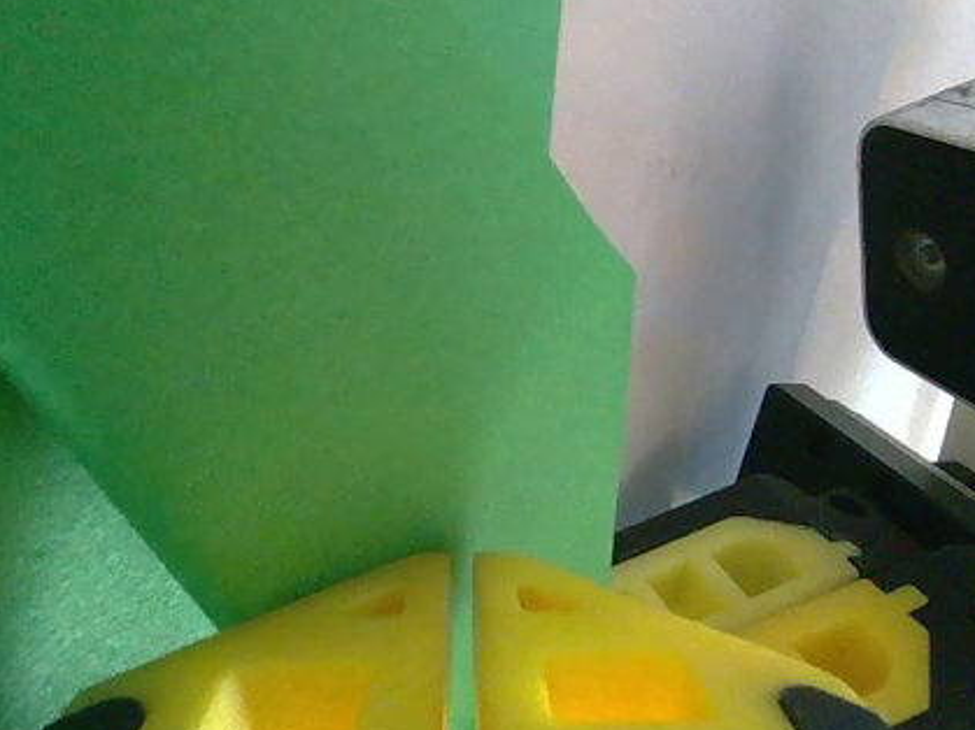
How far left or right of the fingertips is the green paper at (152, 3)? left by 20 mm
Based on the hand-eye camera, up or down to aim at the green paper at (152, 3)? up
